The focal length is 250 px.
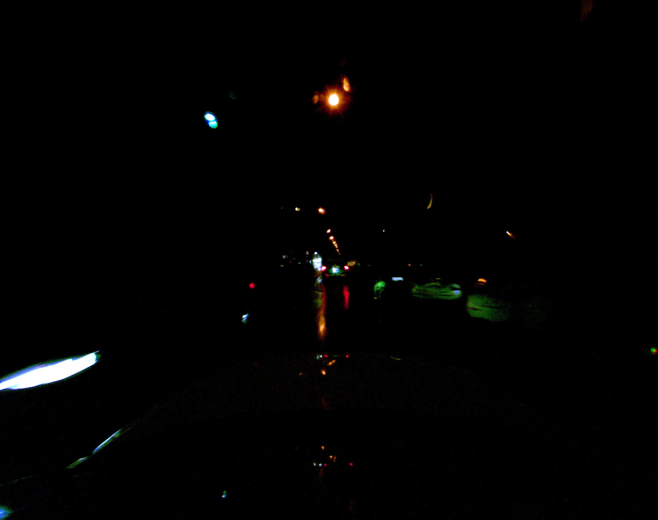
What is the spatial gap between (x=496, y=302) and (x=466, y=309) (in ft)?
1.71

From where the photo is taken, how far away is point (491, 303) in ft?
14.2

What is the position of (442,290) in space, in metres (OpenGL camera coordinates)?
(2.93, -0.84, -6.61)

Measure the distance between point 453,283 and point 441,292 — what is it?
40 centimetres

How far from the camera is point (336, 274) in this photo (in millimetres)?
17169

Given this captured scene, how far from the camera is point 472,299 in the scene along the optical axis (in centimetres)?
463

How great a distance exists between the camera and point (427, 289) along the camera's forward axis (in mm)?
6992

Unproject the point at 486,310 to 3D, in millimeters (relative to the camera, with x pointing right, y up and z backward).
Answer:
(2709, -902, -4356)

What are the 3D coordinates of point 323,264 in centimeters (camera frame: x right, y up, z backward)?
(-73, -40, -1727)

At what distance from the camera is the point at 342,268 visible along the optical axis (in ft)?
56.5

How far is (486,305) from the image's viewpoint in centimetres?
440

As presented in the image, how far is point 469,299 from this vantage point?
4.67m

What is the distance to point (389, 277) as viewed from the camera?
391 inches

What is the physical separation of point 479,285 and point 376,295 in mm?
4634

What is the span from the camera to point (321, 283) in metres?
15.0
